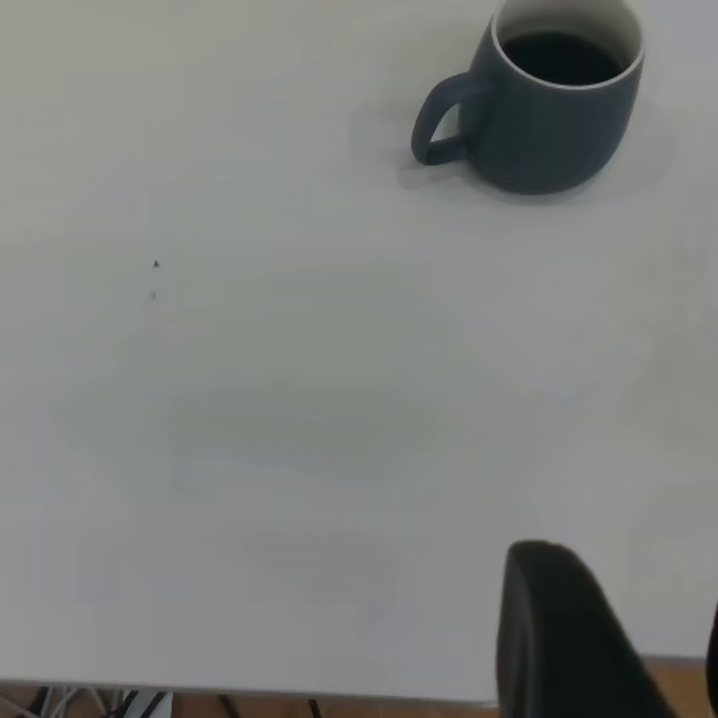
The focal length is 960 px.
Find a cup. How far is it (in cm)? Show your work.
Position in the image: (548, 87)
Edges: (472, 67), (628, 115)
Size in pixels = sqrt((628 - 472)^2 + (115 - 67)^2) = 163 px
Real size: about 8.9 cm
Distance from the camera = focal length * real size / size in pixels = 960 * 8.9 / 163 = 52.4 cm
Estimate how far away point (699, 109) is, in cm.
58.4
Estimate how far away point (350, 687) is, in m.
0.447
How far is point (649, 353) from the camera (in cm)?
51.5
